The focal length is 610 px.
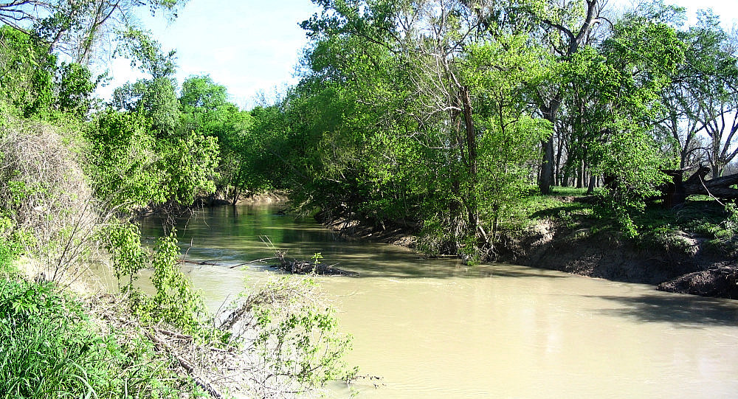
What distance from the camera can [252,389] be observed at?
20.7 feet

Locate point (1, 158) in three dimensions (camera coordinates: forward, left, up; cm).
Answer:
(1010, 605, 68)

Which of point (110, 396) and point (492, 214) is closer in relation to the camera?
point (110, 396)

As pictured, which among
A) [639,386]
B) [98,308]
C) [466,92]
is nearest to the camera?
[98,308]

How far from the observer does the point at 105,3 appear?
15.6 m

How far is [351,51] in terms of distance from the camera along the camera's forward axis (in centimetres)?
3097

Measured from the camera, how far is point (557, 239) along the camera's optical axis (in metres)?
19.3

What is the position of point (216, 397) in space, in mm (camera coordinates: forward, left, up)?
(5910, 1470, -1907)

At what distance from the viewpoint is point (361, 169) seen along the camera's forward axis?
1050 inches

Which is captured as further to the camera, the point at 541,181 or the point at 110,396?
the point at 541,181

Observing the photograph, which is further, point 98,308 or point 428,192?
point 428,192

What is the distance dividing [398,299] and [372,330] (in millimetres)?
3111

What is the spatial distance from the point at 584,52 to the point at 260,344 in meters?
16.1

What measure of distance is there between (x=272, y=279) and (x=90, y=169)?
4.19 m

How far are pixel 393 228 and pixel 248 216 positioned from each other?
20.5 metres

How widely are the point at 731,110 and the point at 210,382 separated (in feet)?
94.8

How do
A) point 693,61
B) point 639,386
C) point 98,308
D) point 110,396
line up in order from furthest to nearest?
point 693,61 > point 639,386 > point 98,308 > point 110,396

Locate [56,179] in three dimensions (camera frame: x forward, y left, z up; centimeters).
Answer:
(1012, 516, 33)

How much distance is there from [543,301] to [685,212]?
19.3 ft

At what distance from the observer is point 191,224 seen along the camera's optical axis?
37094mm

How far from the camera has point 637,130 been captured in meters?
17.2

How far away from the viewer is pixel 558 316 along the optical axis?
13.1 meters

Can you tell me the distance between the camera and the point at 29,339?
207 inches
